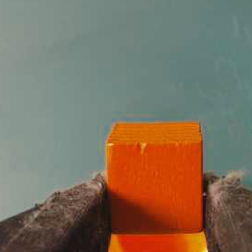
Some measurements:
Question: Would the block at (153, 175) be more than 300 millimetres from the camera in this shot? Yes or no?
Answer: no

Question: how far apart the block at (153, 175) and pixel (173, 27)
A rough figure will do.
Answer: 215 millimetres

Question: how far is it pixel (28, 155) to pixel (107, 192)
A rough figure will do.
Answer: 198 millimetres

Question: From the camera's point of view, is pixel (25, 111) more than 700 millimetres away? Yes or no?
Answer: no

